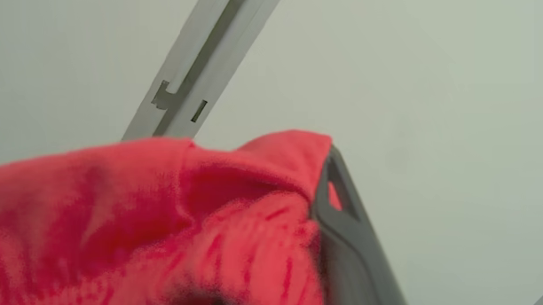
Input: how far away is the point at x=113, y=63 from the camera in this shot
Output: Approx. 21.4 inches.
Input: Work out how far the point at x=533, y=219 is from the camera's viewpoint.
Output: Approx. 35.1 inches.
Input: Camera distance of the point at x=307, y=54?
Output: Approx. 23.6 inches.
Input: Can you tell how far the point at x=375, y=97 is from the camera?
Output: Approx. 25.9 inches.
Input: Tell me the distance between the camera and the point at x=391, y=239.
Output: Approx. 31.9 inches.
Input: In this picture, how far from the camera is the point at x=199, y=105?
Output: Approx. 23.7 inches.
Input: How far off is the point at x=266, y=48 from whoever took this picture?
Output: Approx. 22.9 inches.
